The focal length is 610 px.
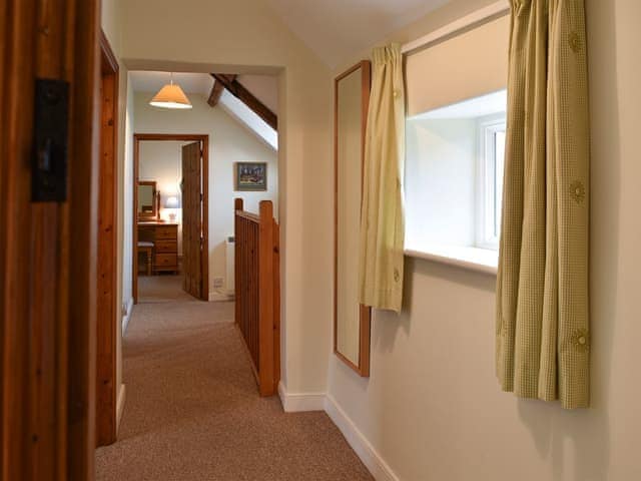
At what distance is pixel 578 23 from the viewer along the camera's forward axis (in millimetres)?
1336

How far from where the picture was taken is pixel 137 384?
3959mm

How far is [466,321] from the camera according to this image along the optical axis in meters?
1.91

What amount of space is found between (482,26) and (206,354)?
356 centimetres

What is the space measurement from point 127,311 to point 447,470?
15.6 feet

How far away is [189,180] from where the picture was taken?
7871 millimetres

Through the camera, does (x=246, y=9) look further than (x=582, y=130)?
Yes

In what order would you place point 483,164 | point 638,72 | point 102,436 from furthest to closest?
point 102,436 → point 483,164 → point 638,72

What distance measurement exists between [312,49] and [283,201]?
840 mm

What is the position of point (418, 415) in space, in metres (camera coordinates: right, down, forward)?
(0.36, 0.65, 2.27)

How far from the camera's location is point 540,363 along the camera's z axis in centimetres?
139

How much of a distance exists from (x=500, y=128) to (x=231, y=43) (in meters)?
1.62

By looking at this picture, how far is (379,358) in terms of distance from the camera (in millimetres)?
2670

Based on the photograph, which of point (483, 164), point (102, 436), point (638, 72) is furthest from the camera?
point (102, 436)

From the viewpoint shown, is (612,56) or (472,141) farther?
(472,141)

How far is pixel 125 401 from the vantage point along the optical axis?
11.8 feet

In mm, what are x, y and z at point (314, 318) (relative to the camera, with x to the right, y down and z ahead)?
(-31, 433, 3400)

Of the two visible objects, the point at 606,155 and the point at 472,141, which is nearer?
the point at 606,155

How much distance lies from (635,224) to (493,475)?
0.87 metres

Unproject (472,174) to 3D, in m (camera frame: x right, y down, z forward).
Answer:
(0.60, -0.26, 2.42)

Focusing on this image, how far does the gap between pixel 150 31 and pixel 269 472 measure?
7.34ft

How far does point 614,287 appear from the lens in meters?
1.28

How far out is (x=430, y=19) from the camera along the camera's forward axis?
7.27 feet
